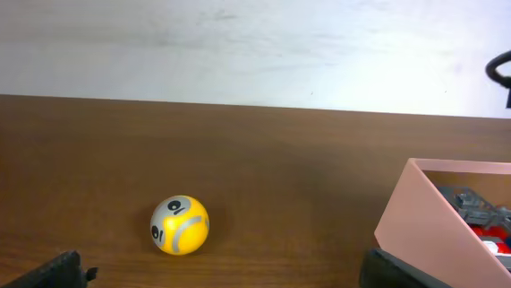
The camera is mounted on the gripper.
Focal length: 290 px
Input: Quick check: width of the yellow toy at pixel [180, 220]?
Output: 5.7 cm
